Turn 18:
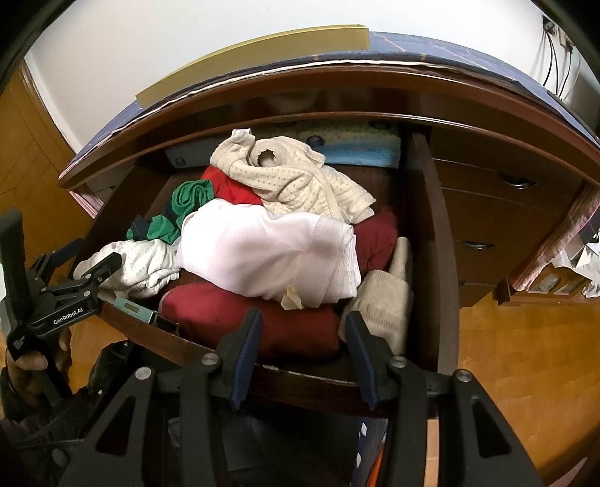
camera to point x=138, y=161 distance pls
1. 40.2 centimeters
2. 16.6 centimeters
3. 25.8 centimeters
3
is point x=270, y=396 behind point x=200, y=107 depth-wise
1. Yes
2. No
2
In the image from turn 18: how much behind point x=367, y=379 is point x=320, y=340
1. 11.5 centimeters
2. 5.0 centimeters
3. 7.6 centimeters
3
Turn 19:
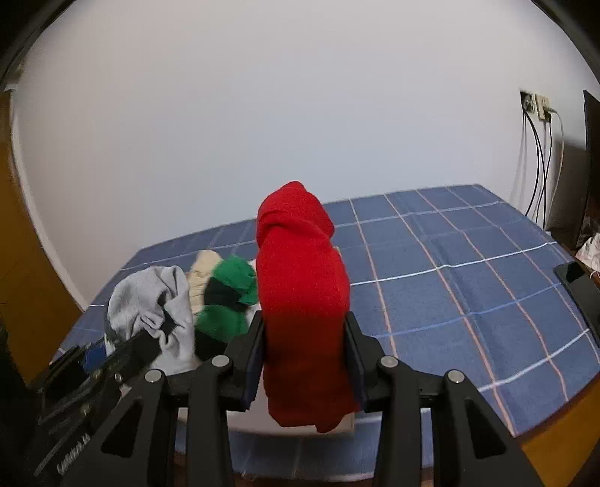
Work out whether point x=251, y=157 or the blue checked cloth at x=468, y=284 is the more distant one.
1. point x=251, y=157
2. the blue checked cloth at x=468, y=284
1
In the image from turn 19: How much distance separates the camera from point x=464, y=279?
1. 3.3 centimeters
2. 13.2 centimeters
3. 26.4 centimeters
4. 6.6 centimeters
3
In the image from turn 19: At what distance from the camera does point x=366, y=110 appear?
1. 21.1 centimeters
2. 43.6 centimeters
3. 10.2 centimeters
2
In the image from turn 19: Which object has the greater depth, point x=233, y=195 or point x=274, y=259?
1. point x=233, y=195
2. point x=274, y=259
1
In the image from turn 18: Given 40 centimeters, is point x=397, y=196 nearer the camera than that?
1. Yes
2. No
1
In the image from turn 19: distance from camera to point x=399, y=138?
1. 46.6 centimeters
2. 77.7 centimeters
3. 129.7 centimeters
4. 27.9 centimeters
1
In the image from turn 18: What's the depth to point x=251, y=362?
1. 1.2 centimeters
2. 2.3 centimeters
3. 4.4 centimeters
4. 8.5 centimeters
4
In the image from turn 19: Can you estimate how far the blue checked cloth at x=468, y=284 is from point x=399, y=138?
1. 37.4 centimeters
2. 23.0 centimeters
1
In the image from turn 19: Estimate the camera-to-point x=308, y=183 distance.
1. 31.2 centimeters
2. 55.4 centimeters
2
